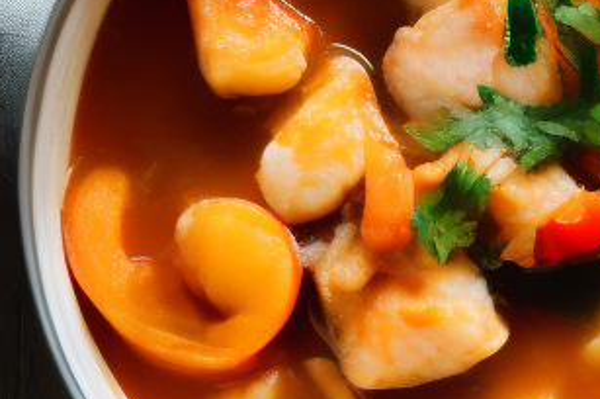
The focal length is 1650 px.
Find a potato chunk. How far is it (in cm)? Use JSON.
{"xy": [245, 26], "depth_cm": 33.9}
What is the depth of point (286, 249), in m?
0.337
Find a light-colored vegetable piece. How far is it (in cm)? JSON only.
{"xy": [161, 282], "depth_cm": 34.2}
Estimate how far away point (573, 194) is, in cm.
33.3
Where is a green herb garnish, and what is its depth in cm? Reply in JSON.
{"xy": [548, 128], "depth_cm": 33.5}
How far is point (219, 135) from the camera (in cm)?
34.5
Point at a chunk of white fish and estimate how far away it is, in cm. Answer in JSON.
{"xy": [407, 317], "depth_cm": 33.5}
